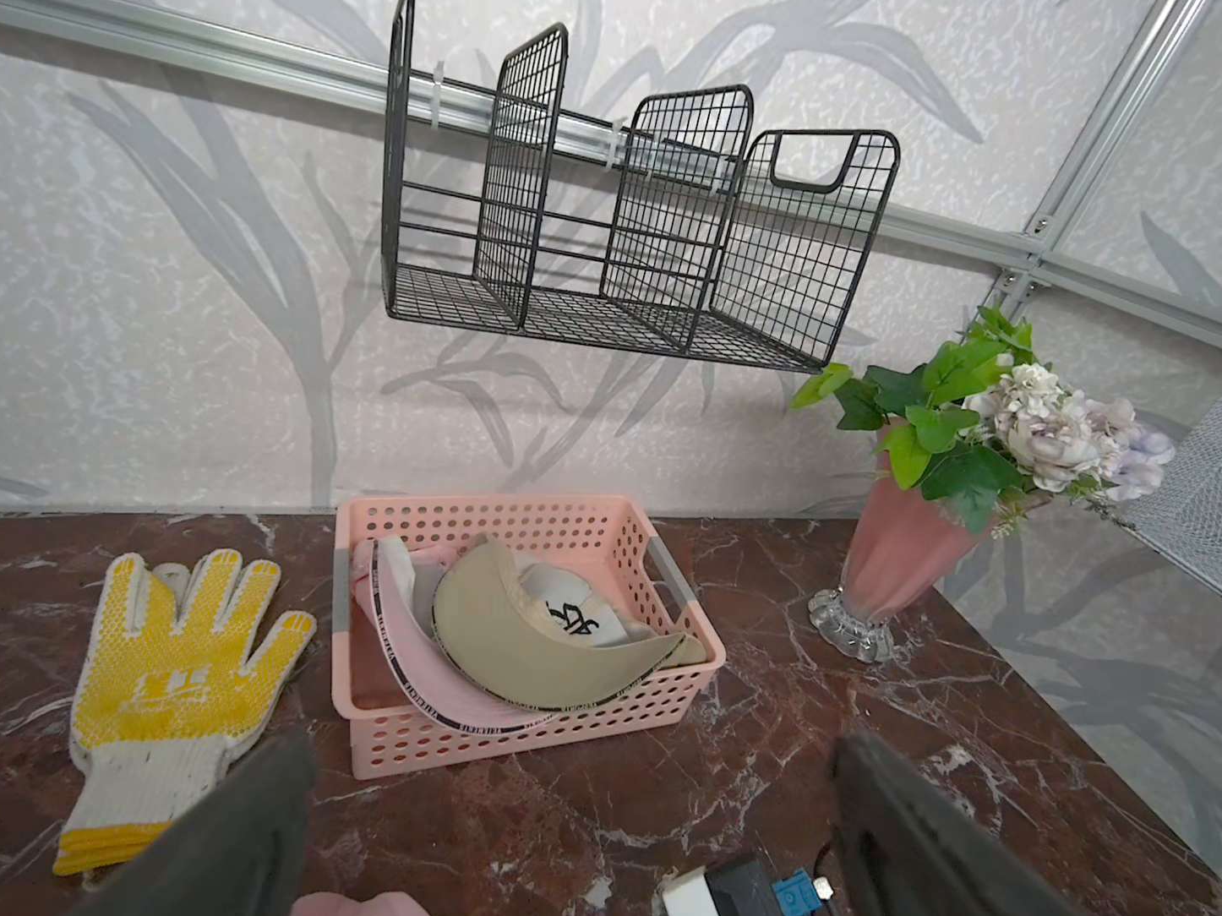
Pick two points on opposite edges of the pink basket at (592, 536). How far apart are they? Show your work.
True size ≈ 21.7 cm
Opposite edges: (496, 496), (542, 747)
Apparent size = √((542 − 496)² + (747 − 496)²) = 255 px
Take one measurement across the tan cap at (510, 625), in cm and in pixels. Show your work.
True size ≈ 15.0 cm
Opposite edges: (437, 590), (633, 685)
Apparent size = √((633 − 437)² + (685 − 590)²) = 218 px
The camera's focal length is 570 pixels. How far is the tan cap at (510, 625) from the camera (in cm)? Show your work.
Distance = focal length × true size ÷ apparent size = 570 × 15.0 ÷ 218 = 39.2 cm
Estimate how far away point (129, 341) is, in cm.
50.1
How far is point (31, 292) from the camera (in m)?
0.46
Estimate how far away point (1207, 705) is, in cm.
56.2
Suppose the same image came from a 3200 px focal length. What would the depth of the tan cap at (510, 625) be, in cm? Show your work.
Distance = focal length × true size ÷ apparent size = 3200 × 15.0 ÷ 218 = 220.2 cm
